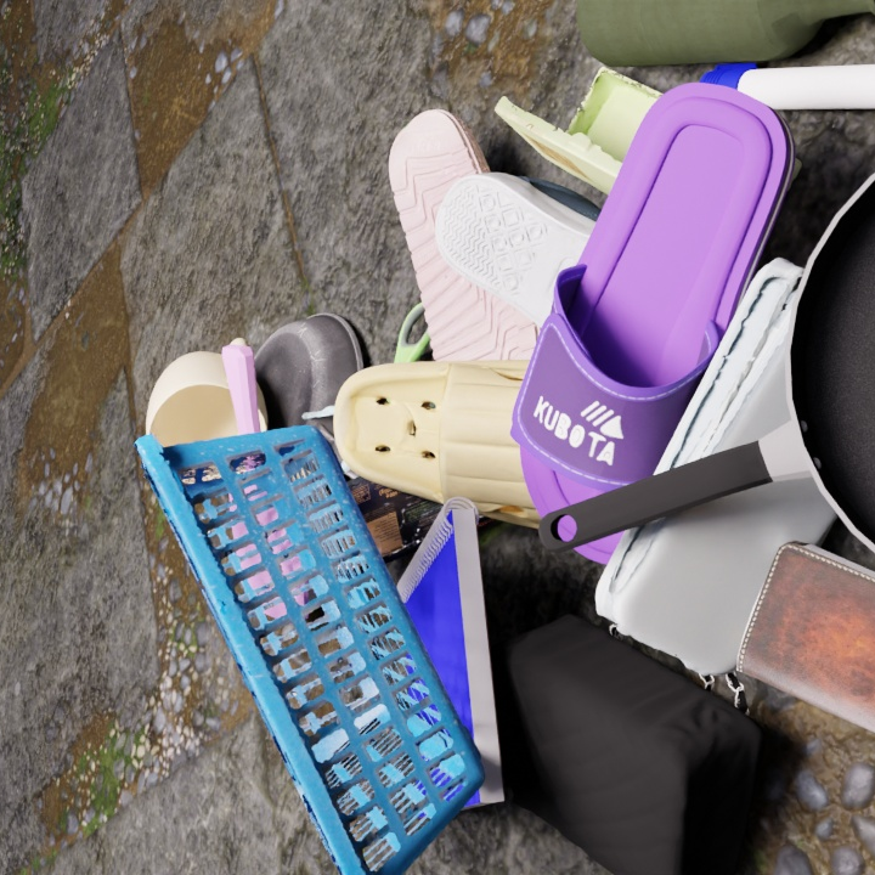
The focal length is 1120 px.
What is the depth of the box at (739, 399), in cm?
58.7
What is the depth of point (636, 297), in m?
0.547
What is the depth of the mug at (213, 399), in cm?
94.1
